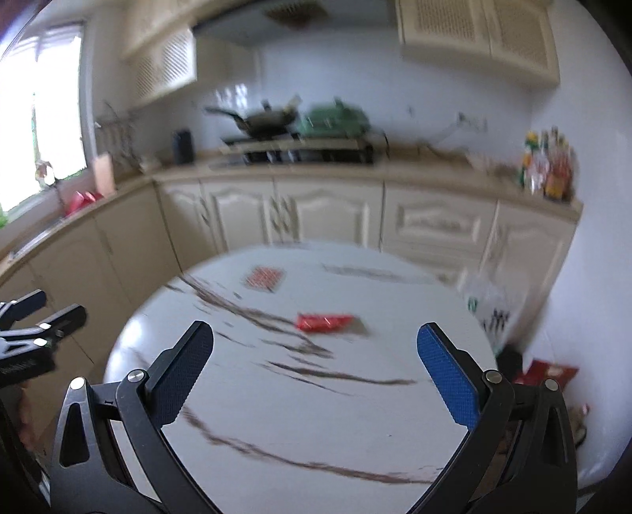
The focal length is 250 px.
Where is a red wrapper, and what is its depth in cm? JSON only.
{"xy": [308, 322], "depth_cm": 30.9}
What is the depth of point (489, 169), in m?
0.77
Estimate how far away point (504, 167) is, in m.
0.74
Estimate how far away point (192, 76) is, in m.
0.93
